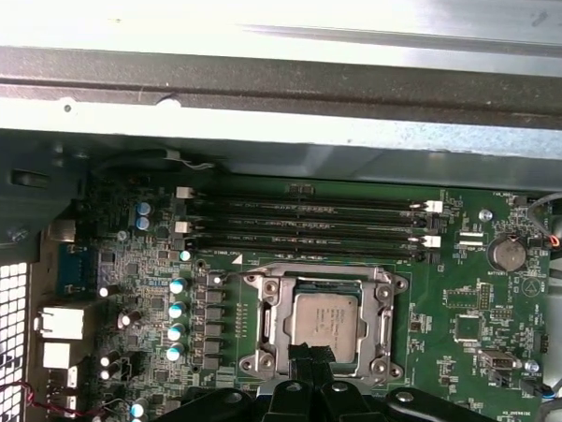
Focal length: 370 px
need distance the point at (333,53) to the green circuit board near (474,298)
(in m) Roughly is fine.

The distance is about 0.19 m.

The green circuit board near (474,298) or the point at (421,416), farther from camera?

It would be the green circuit board near (474,298).

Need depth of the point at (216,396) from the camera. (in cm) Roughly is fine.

Looks like 11 cm.

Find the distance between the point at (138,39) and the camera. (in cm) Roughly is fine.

Depth: 26 cm.

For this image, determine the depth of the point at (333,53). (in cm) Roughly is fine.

Roughly 26 cm from the viewpoint.

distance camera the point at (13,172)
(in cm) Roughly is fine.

Around 14 cm.

